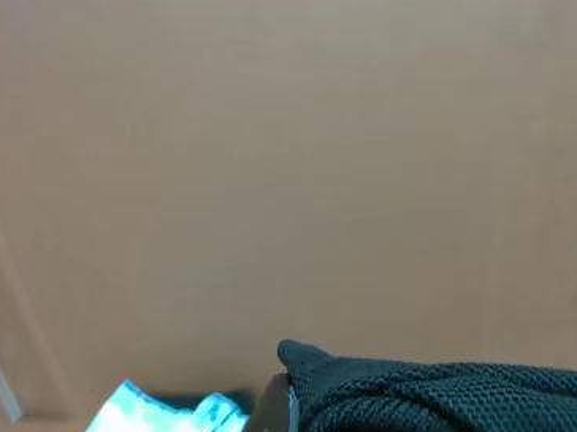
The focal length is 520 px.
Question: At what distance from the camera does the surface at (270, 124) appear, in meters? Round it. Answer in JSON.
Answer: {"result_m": 0.63}

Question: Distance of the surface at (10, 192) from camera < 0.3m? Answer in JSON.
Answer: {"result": false}

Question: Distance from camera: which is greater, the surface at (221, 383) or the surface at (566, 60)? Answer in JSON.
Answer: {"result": "surface at (221, 383)"}

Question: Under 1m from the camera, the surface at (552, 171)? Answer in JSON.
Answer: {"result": true}

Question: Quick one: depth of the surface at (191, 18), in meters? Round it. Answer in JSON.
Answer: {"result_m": 0.58}

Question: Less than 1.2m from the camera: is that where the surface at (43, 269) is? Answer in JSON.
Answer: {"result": true}

